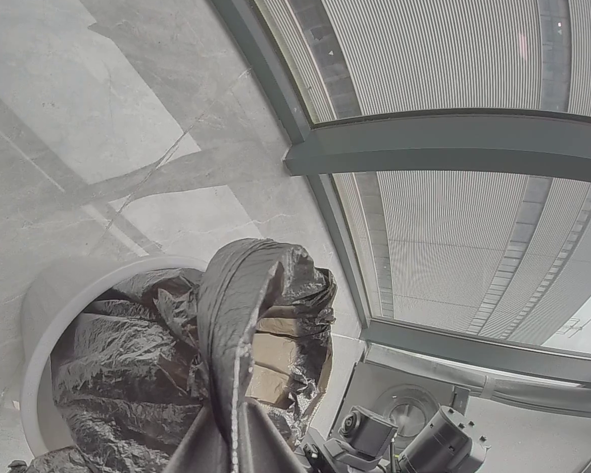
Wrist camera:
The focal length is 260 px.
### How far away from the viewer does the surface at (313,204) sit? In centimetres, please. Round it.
97 cm

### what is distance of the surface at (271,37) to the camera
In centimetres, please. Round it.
61 cm

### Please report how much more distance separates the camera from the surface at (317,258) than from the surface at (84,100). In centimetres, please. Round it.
75 cm

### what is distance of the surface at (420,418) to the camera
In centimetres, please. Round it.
148 cm

